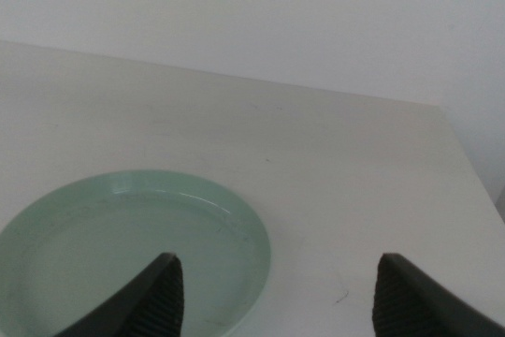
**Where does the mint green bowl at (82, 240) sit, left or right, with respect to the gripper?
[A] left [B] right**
[A]

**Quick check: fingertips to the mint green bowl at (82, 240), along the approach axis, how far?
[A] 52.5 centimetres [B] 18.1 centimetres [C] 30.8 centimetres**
[B]

